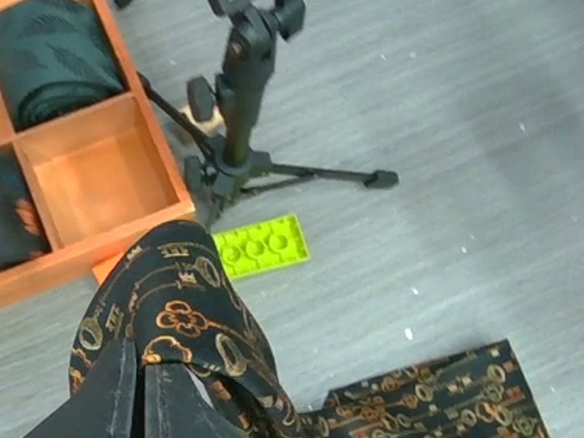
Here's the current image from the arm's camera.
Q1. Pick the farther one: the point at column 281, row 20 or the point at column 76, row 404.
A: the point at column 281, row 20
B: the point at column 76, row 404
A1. A

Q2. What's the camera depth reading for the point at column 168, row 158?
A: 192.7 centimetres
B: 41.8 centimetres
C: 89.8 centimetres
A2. B

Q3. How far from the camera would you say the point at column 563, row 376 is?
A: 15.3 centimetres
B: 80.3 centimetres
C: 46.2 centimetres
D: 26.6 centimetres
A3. C

